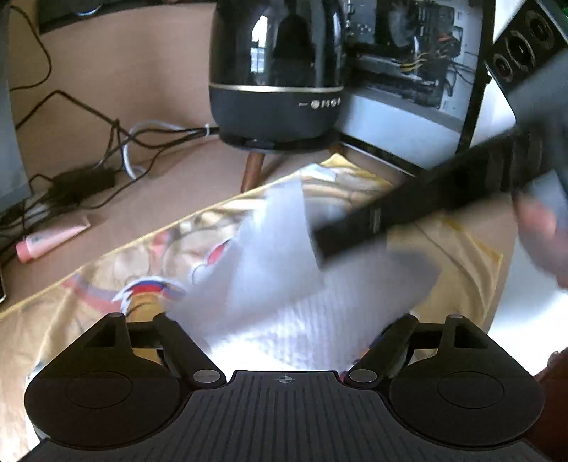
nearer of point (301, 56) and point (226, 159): point (301, 56)
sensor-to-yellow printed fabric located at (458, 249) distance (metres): 0.30
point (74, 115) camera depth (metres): 0.30
